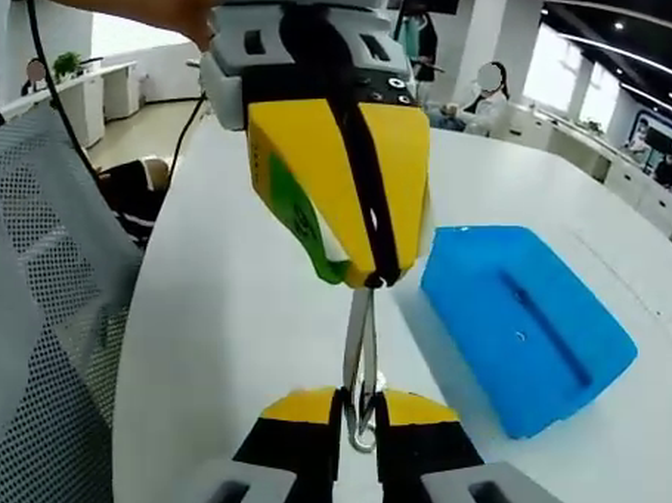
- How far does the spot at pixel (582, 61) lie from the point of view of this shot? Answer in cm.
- 342.3 cm
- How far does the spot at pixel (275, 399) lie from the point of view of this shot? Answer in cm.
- 16.3 cm
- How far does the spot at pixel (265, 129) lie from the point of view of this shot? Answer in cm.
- 7.6 cm
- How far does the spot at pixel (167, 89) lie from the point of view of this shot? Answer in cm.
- 340.6 cm
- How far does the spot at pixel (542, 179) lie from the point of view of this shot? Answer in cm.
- 59.8 cm
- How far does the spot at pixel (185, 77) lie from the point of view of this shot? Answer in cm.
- 338.7 cm
